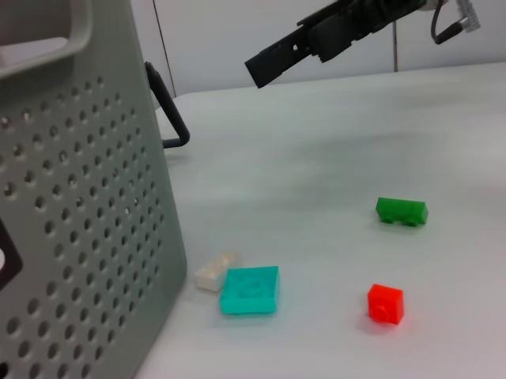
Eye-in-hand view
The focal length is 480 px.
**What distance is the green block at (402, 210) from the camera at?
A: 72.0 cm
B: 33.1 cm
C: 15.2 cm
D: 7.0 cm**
B: 33.1 cm

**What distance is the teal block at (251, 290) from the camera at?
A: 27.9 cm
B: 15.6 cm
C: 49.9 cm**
A: 27.9 cm

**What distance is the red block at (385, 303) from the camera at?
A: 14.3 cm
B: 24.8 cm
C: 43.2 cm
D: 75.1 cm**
B: 24.8 cm

